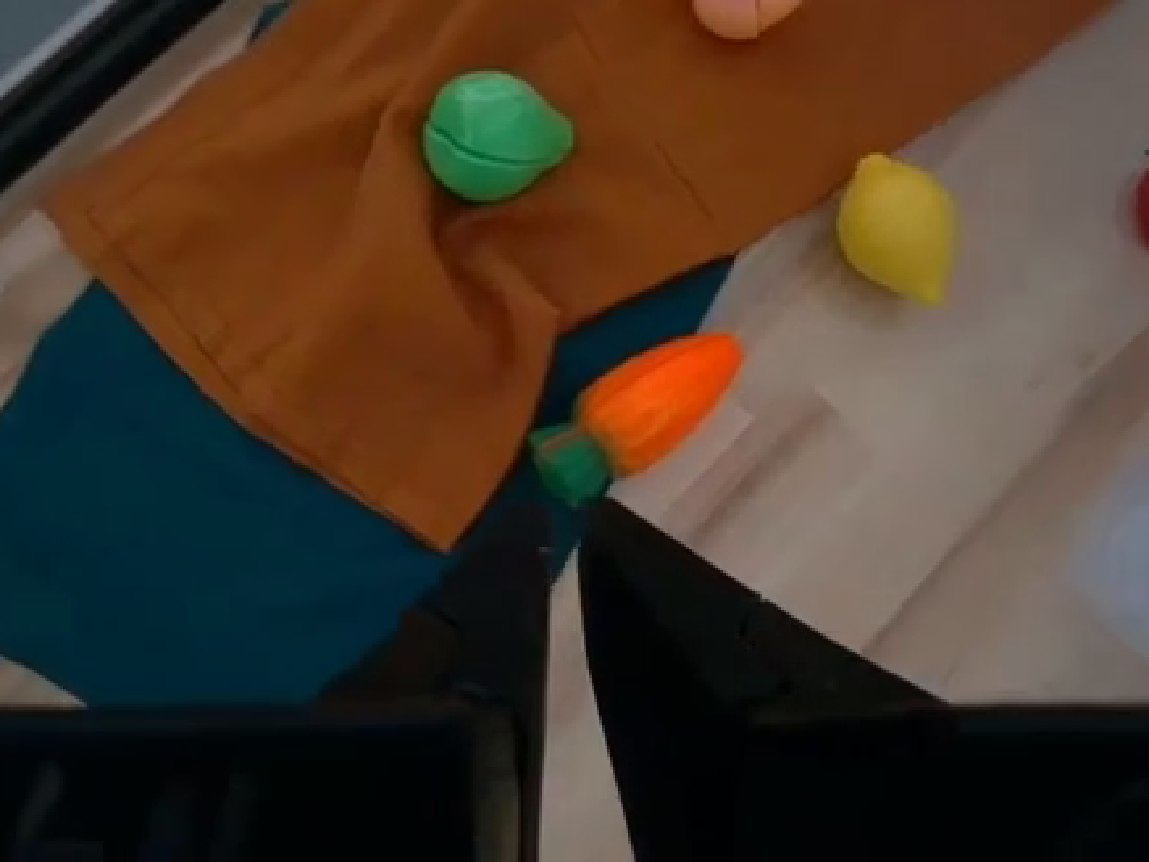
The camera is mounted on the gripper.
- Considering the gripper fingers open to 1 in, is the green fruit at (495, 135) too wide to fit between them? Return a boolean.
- true
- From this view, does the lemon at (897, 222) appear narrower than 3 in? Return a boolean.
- true
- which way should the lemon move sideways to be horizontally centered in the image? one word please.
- left
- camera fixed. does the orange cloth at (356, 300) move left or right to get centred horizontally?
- right
